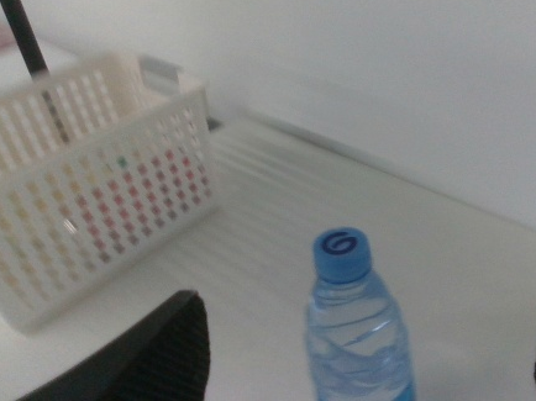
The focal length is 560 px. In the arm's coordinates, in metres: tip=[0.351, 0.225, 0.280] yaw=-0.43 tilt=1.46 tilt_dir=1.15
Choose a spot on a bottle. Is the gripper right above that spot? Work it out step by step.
Bottle: at (357, 334)
Going straight down, the gripper lands: below the image
Gap right in the image: about -0.012 m
Gap up in the image: about 0.140 m
Image right, in the arm's axes = (cos(yaw), sin(yaw)) = (cos(-0.43), sin(-0.43)) = (0.909, -0.417)
Image up, in the arm's axes = (-sin(yaw), cos(yaw)) = (0.417, 0.909)
Move = gap right * image right + gap up * image up = -0.012 * (0.909, -0.417) + 0.140 * (0.417, 0.909) = (0.047, 0.132) m
New position = tip + move = (0.351, 0.225) + (0.047, 0.132) = (0.398, 0.357) m
Distance to move = sqrt(0.047^2 + 0.132^2) = 0.140 m
Lined up (within 0.02 m)? 0.140 >= 0.02, so no
